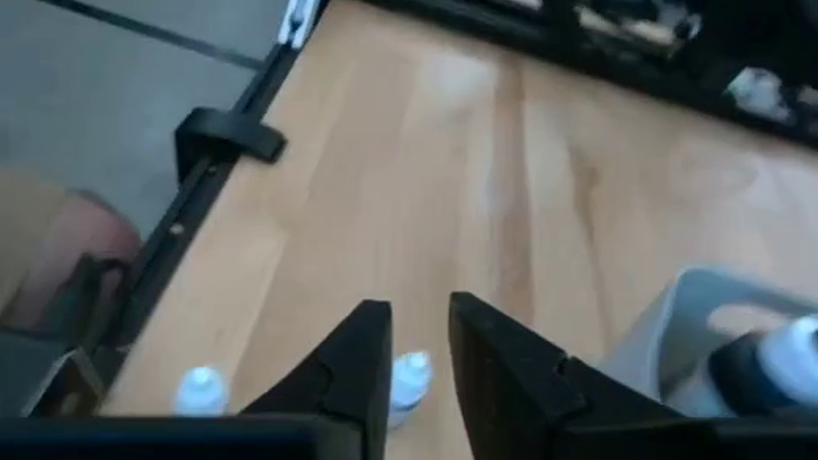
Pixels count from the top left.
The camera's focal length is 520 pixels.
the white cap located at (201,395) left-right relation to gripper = Left.
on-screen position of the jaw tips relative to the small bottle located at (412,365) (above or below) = Above.
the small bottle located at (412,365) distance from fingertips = 3 inches.
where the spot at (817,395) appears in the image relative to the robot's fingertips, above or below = Below.
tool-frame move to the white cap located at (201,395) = Left: 3 inches, down: 2 inches, forward: 2 inches.
